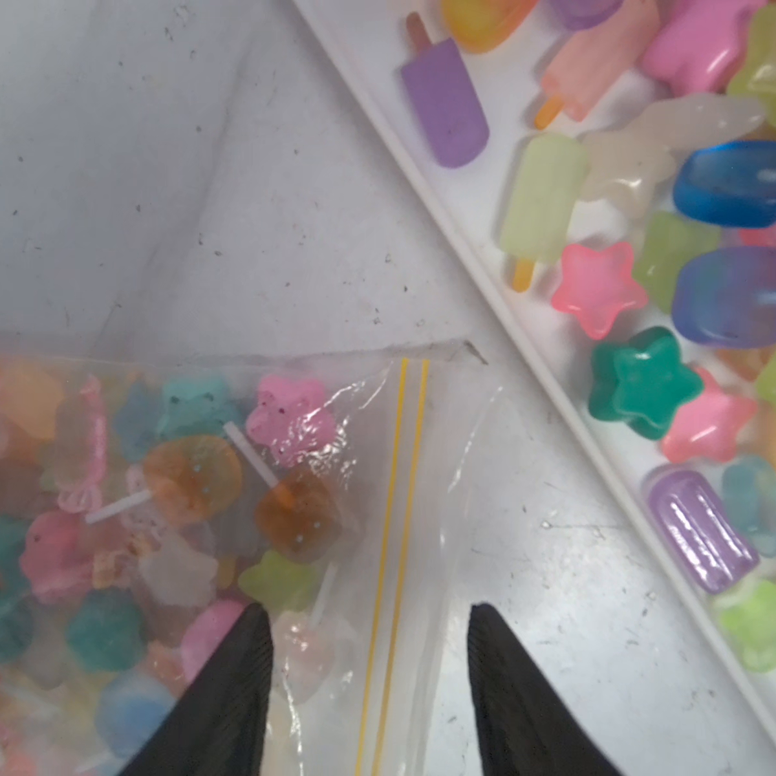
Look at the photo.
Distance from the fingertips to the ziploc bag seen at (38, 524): 3.9 inches.
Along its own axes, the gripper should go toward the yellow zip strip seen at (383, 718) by 0.1 inches right and 2.0 inches down.
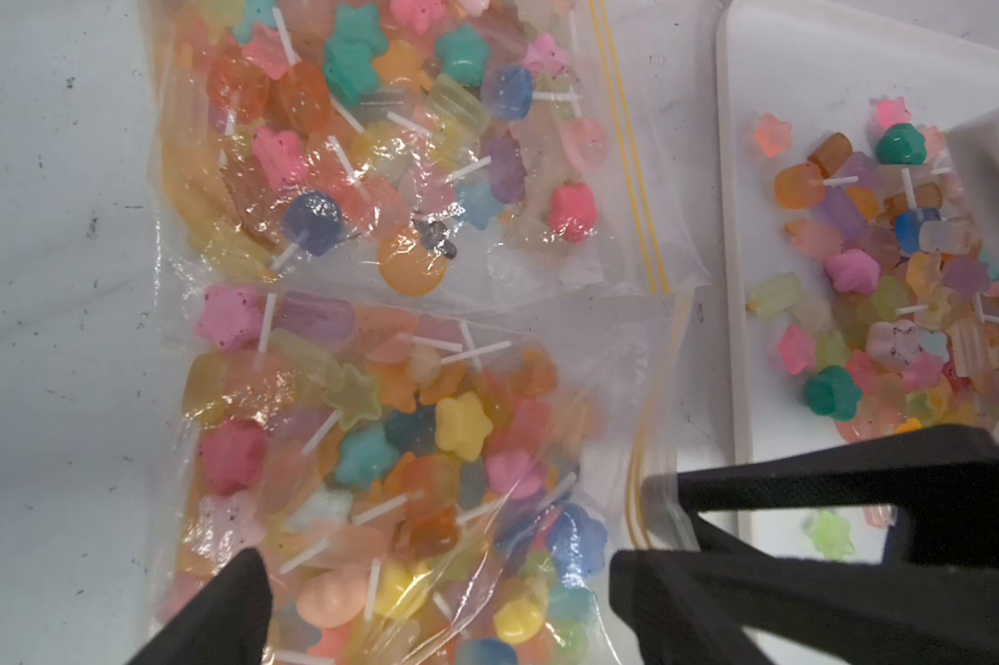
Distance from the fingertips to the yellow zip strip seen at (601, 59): 8.8 inches.
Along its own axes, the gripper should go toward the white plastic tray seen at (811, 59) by 7.7 inches right and 3.4 inches up.
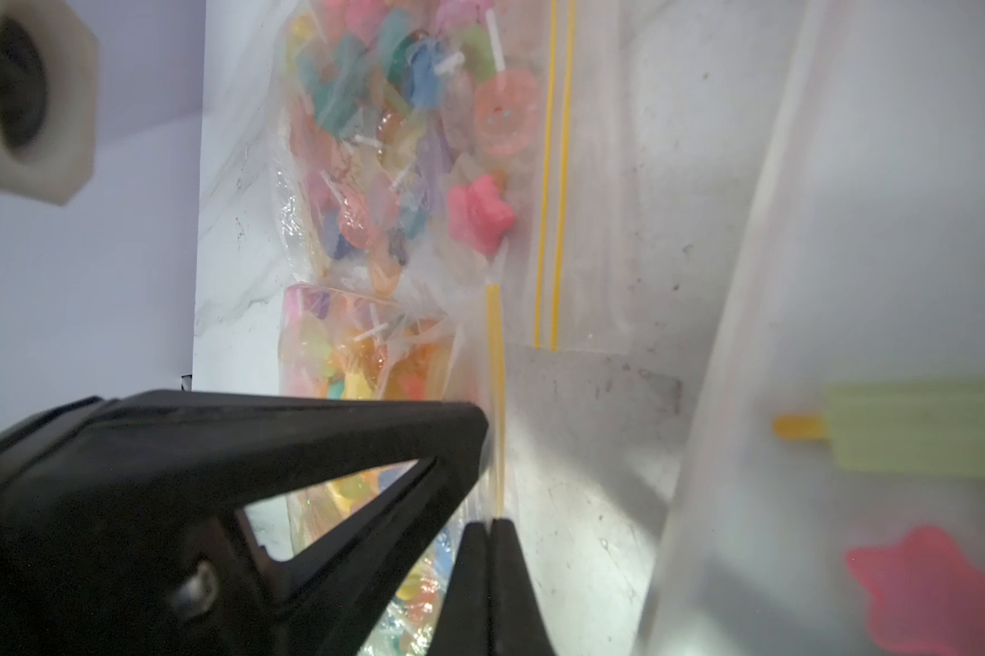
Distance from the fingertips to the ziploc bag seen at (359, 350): 4.2 inches.
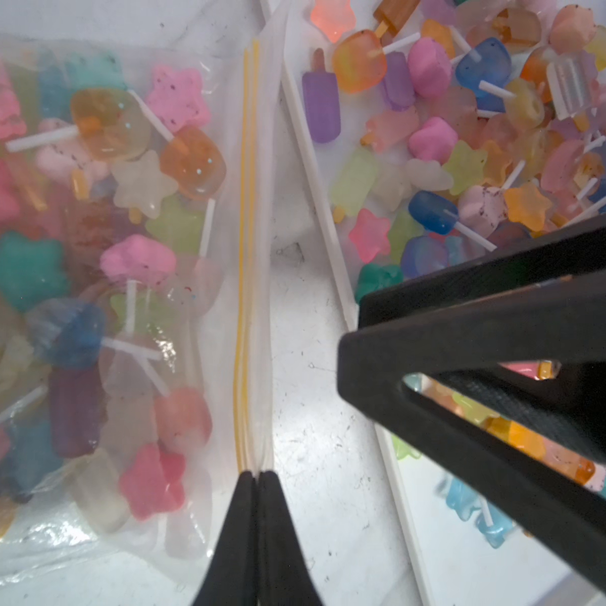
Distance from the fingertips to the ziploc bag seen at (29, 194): 4.3 inches.
